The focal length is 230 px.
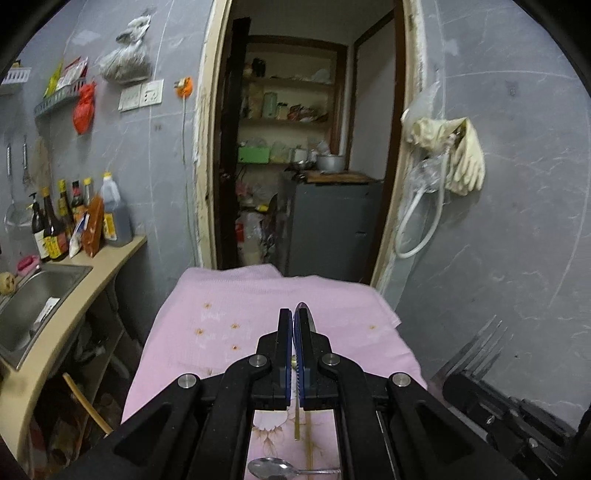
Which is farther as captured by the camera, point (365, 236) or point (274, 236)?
point (274, 236)

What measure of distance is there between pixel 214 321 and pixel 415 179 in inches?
26.96

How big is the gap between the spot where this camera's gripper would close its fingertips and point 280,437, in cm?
22.5

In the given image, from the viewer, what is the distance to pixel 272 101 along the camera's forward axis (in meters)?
1.58

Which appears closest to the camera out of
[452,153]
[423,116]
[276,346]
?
[276,346]

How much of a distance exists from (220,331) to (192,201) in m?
0.48

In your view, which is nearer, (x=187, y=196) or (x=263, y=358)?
(x=263, y=358)

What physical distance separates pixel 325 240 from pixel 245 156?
1.01 meters

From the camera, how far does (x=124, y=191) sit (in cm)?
61.2

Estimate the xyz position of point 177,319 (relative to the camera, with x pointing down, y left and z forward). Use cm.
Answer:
(11.7, 21.6, 38.1)

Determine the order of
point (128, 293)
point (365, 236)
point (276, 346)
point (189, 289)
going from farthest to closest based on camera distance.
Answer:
point (365, 236) > point (128, 293) > point (189, 289) > point (276, 346)

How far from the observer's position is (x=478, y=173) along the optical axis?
0.46 m

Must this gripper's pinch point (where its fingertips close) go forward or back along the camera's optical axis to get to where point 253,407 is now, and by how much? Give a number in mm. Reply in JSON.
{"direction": "back", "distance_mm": 66}

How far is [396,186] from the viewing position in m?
0.76

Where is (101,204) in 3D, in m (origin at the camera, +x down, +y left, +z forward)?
(-0.169, 0.610, 0.523)

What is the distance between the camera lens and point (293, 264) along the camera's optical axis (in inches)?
48.10

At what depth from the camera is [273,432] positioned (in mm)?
235

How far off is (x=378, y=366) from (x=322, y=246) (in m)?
0.90

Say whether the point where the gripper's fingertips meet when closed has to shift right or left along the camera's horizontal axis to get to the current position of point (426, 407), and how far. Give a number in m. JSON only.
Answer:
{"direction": "right", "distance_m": 0.041}

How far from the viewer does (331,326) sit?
16.74 inches

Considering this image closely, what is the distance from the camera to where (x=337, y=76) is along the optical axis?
144.6 cm

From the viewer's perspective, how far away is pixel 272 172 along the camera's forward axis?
1.94 metres

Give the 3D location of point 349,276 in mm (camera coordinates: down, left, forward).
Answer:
(112, -343, 1332)

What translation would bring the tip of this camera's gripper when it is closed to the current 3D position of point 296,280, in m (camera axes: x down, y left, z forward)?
(0.019, -0.010, 0.400)

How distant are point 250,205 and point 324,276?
0.99 meters

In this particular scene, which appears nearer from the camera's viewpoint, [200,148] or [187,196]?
[200,148]

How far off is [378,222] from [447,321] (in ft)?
1.64
